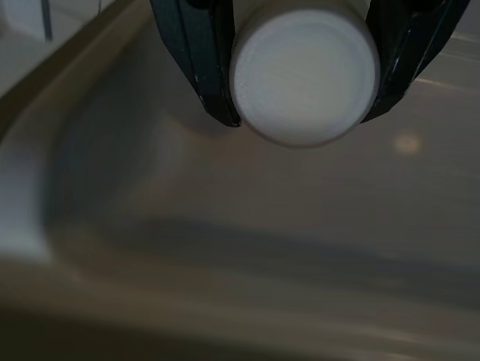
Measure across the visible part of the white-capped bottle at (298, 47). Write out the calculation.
Physical size ≈ 3.1 cm
Opposite edges: (234, 47), (375, 47)
Size in pixels = 375 - 234 = 141 px
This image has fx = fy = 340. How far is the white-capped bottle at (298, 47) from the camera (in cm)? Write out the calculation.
Depth = focal length · physical size / size in pixels = 340 · 3.1 / 141 = 7.5 cm
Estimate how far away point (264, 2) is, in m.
0.078
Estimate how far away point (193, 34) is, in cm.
7.1
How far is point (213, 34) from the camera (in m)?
0.072
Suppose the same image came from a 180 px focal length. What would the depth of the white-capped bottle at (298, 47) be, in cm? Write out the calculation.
Depth = focal length · physical size / size in pixels = 180 · 3.1 / 141 = 4.0 cm
